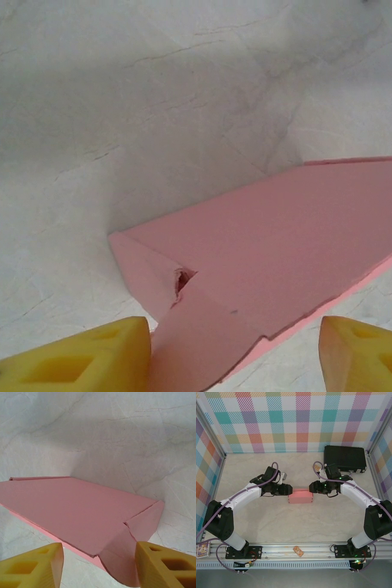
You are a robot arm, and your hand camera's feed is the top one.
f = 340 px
| gripper advance to level with the box seen at x=323, y=223 (cm) | 4 |
| the box seen at x=323, y=223 left/right of gripper | right |
